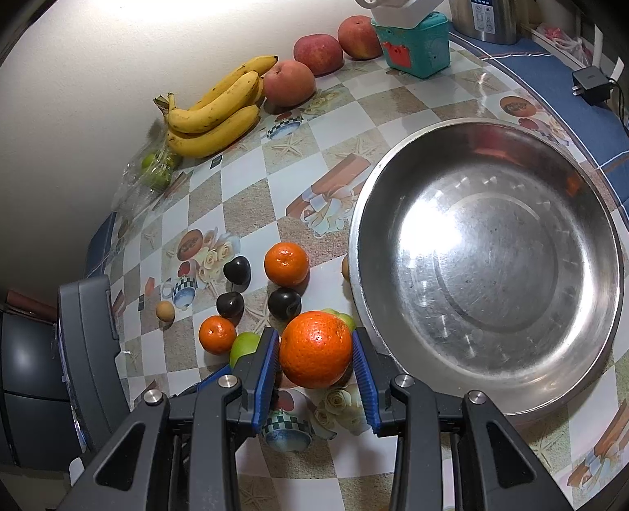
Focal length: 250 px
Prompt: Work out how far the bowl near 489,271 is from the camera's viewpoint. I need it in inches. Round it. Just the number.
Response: 6

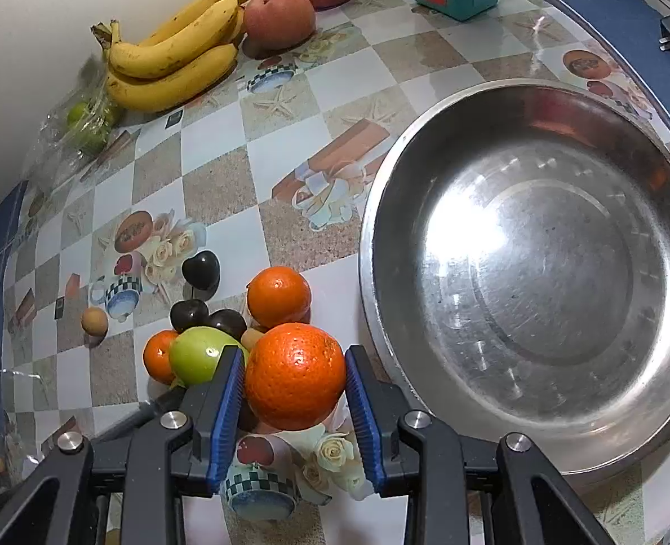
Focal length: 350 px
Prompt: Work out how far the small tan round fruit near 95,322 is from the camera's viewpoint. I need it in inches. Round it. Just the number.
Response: 10

